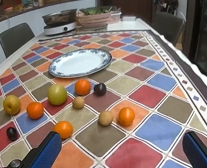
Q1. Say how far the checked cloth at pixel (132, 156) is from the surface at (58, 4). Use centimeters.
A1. 219 cm

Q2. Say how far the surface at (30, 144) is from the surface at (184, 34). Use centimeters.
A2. 215 cm

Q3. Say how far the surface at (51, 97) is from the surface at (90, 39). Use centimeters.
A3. 50 cm

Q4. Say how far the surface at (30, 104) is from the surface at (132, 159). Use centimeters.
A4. 23 cm

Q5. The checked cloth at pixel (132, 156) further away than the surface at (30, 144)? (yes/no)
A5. no

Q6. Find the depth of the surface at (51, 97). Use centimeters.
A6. 31 cm

